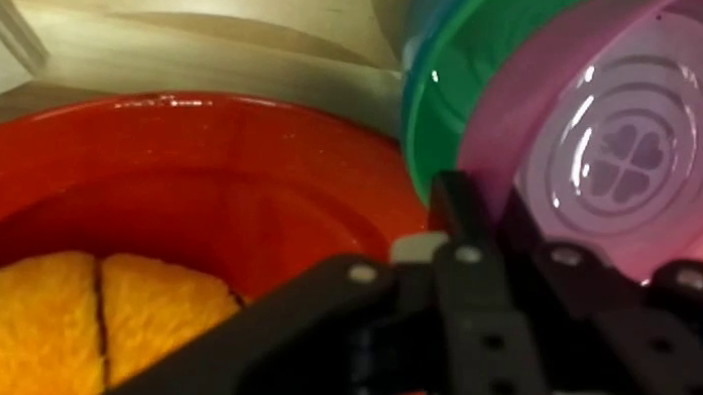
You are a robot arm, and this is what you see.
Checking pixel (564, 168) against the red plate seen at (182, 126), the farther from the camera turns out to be the red plate seen at (182, 126).
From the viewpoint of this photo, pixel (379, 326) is 118 mm away.
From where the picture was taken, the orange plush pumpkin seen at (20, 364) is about 202 mm away.
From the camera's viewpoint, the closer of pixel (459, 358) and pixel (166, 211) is pixel (459, 358).
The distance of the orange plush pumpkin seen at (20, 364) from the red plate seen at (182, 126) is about 78 mm.
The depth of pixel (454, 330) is 99 mm.
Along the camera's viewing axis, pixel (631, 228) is 192 mm out.
